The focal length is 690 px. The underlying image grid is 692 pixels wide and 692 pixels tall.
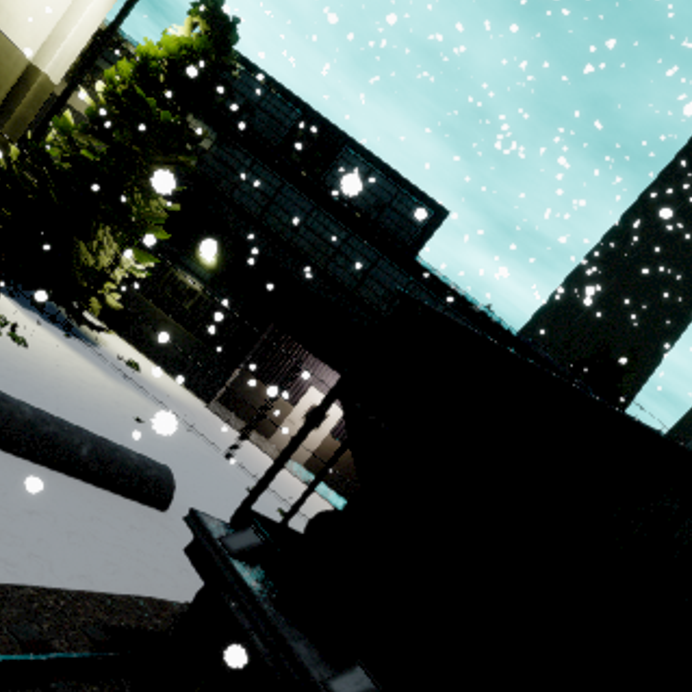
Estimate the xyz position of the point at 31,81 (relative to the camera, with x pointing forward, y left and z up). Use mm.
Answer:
(18674, 8807, 7315)

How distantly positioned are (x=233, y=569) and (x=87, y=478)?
15.2ft

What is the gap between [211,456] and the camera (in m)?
16.4

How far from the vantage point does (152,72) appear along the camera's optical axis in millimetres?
18781

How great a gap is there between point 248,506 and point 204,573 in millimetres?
837

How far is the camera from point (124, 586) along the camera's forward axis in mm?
7653

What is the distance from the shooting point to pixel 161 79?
18.0 m

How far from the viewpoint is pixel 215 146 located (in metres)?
22.6

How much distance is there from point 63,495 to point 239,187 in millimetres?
15687

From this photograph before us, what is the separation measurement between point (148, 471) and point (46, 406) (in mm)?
2310

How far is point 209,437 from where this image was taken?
18231mm

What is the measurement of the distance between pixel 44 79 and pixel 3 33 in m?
1.96

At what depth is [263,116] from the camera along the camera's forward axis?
25.7m

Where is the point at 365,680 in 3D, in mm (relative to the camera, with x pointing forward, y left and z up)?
(5026, -117, -2462)

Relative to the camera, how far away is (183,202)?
22.4 meters

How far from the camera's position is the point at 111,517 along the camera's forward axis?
358 inches

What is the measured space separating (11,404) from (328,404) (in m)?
4.66

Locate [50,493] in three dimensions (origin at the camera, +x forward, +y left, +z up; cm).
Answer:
(840, 382, -191)
